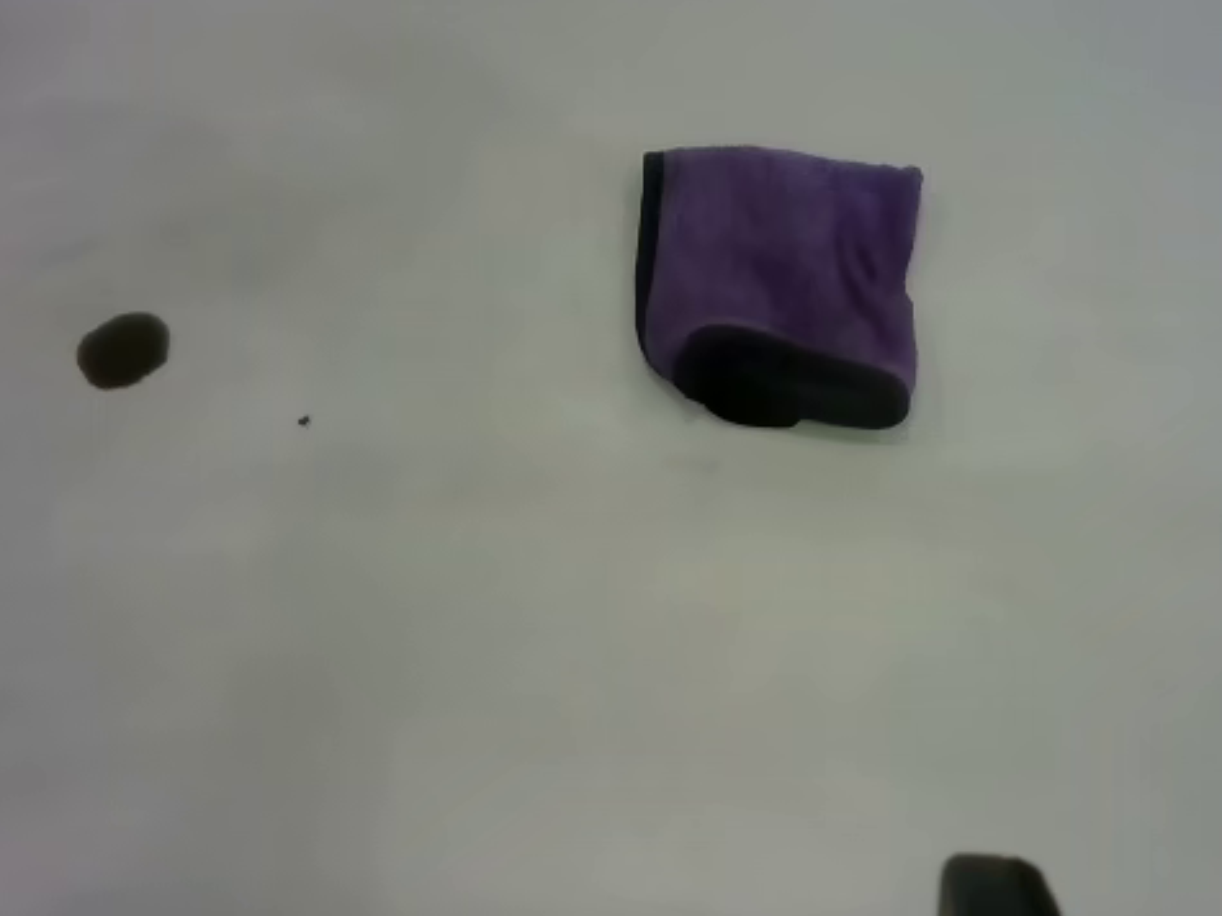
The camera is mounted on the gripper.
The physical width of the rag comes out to 0.10 metres.
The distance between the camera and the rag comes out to 0.59 metres.
